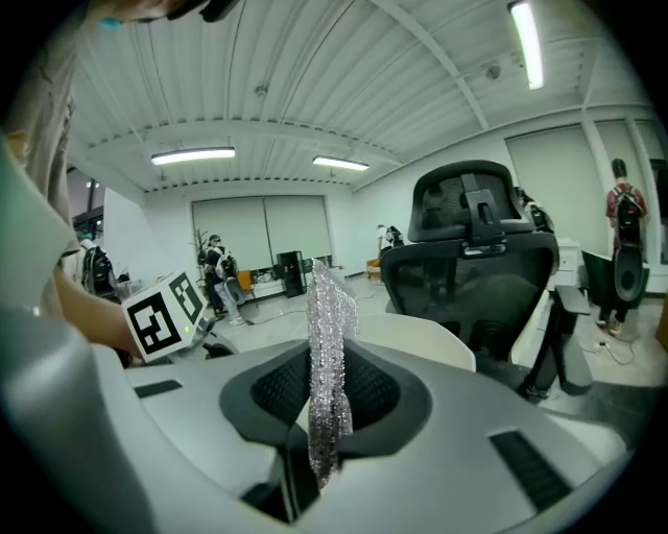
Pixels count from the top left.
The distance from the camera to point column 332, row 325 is 0.09 m.
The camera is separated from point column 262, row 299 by 3.51 m.
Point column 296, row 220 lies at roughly 4.07 m from the camera.
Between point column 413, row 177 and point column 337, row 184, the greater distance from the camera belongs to point column 337, row 184.
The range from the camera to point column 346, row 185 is 4.46 m.
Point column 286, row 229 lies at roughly 3.96 m from the camera.
